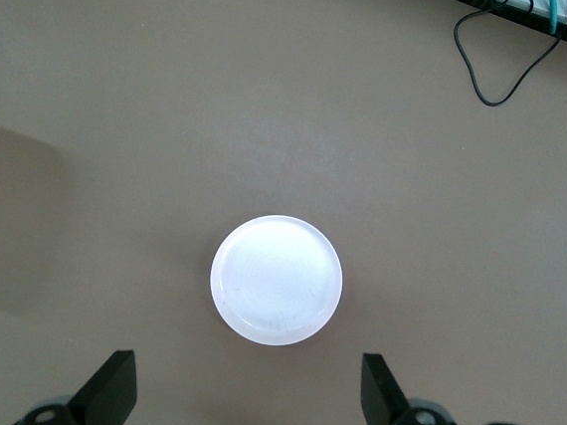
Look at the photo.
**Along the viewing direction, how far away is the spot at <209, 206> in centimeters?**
Around 55.6cm.

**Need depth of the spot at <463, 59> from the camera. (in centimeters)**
Around 55.1cm.

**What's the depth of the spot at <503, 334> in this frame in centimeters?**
Around 56.1cm.

